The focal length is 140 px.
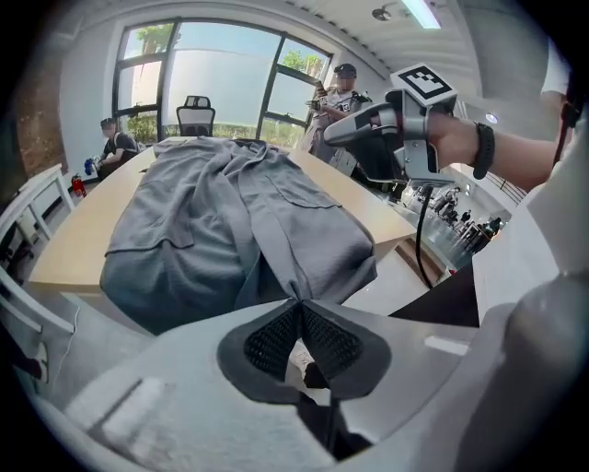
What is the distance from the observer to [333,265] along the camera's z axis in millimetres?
201

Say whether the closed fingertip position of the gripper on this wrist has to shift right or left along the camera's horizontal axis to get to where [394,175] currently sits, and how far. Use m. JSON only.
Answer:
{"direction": "right", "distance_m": 0.136}

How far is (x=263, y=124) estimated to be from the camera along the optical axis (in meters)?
2.008

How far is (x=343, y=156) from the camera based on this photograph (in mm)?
2191

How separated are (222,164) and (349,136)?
1.052 feet

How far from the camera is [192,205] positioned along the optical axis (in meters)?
0.187

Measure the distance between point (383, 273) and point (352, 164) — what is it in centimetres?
201.5

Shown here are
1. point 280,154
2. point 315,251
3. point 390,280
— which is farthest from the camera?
point 390,280

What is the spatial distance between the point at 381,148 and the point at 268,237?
0.651 feet

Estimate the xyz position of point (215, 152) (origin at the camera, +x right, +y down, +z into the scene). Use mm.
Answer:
(-293, -289, 422)

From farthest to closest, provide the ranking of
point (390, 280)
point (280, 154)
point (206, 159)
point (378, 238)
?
point (390, 280), point (280, 154), point (206, 159), point (378, 238)

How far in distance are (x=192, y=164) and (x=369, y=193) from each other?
677 mm

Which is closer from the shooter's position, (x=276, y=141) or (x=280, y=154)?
(x=280, y=154)

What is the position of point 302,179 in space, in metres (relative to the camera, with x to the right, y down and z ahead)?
(0.017, -0.160, 0.403)

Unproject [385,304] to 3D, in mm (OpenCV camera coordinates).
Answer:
(860, 706, 1126)

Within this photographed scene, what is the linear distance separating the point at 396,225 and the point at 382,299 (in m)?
1.164

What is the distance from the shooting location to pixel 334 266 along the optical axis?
0.659ft

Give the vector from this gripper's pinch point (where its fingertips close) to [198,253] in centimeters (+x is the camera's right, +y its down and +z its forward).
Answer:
(-12.7, -2.7, 3.7)

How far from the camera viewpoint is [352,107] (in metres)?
0.974

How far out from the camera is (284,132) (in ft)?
7.337

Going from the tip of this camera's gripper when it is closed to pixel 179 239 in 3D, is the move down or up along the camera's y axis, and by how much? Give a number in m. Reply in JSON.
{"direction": "up", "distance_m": 0.044}

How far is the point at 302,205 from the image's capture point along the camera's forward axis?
29.4 centimetres

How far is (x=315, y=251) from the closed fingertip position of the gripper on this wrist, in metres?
0.108

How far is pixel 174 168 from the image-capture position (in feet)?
0.825

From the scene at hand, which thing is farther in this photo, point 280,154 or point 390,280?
point 390,280

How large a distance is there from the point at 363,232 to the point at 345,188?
29.4cm

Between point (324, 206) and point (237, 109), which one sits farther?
point (237, 109)
